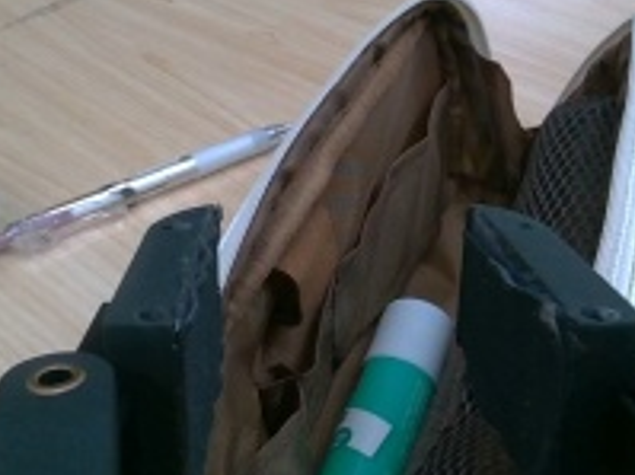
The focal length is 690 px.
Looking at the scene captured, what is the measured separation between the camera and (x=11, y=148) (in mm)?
327

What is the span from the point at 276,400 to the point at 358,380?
0.056 meters

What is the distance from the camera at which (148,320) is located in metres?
0.074

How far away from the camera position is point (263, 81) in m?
0.368

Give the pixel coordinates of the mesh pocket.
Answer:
(572,176)

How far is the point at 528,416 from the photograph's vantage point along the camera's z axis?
8.3 centimetres

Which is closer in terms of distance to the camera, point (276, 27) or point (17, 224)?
point (17, 224)

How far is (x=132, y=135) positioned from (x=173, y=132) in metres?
0.020

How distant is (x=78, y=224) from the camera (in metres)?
0.292

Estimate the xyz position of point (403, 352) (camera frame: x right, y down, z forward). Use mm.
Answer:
(27, 36, 221)

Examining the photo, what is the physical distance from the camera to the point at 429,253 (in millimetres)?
269

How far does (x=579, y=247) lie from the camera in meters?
0.173

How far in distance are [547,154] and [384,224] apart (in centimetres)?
5.5

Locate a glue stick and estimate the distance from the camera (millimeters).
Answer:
[371, 447], 199 millimeters

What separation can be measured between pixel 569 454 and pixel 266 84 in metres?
0.312

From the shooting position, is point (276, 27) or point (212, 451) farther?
point (276, 27)

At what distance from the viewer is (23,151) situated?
0.324 metres

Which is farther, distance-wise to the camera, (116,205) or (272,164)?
(116,205)

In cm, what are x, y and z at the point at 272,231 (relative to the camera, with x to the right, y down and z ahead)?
(-1.0, -0.2, 15.5)
